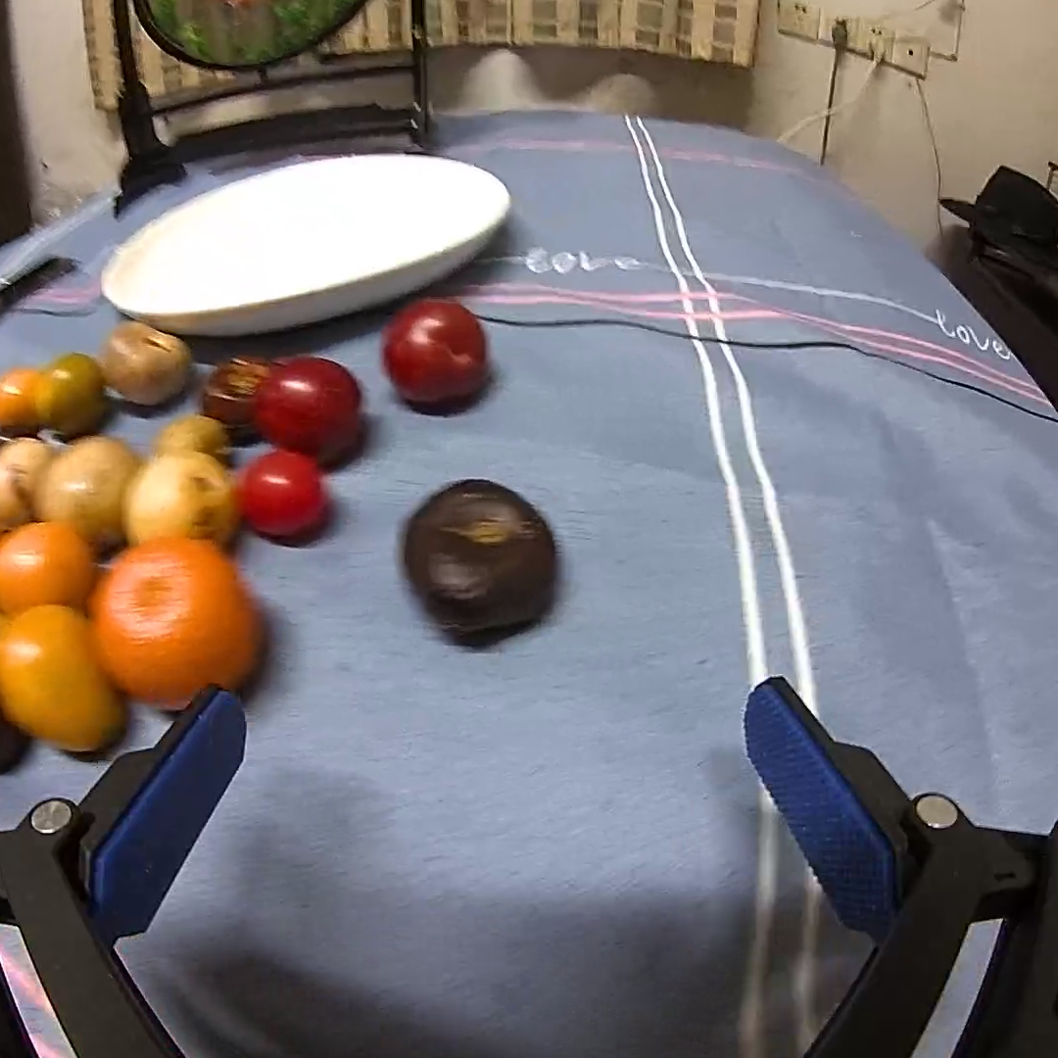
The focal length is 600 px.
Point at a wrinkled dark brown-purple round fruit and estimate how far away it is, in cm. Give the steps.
Location: (479, 554)
Edges: (415, 597), (547, 523)
Size in pixels = sqrt((547 - 415)^2 + (597 - 523)^2) = 151 px
Physical size: about 4.1 cm
Depth = focal length * physical size / size in pixels = 600 * 4.1 / 151 = 16.3 cm
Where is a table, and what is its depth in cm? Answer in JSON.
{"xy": [898, 561], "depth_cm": 16.9}
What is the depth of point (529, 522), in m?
0.16
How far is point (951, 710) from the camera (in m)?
0.13
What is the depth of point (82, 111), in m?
1.01
